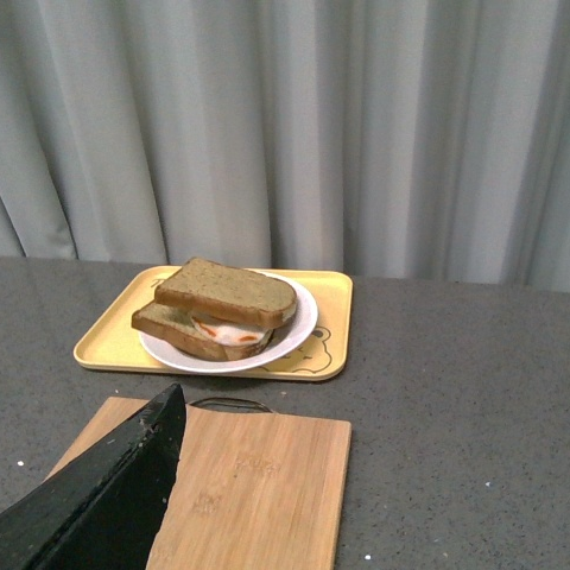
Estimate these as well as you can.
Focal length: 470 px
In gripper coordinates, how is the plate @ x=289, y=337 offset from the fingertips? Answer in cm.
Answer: 5.6 left, then 24.2 down, then 35.8 forward
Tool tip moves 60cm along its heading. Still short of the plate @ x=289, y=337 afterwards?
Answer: No
